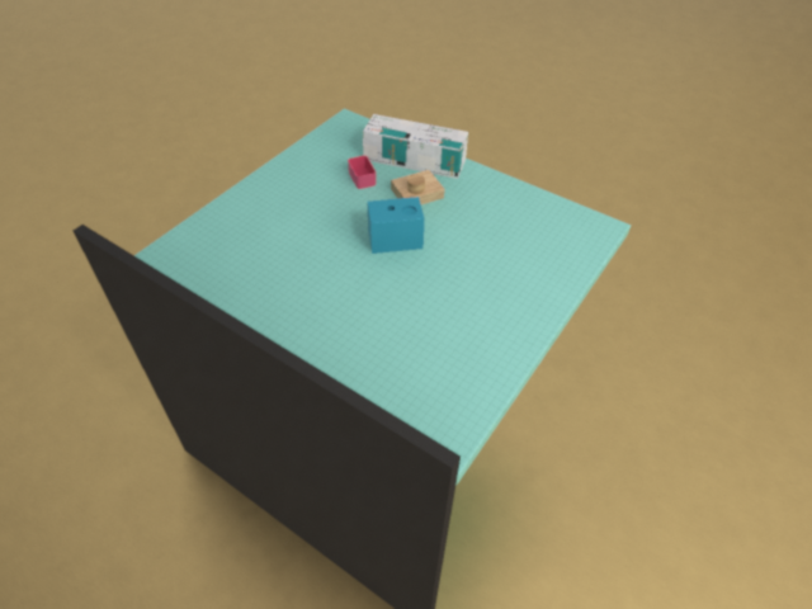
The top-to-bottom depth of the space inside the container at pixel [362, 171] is 3 cm.
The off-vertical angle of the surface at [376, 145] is 0 degrees.
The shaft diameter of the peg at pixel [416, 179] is 4 cm.
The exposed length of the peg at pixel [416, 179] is 2 cm.
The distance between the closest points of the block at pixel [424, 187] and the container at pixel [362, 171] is 3 cm.
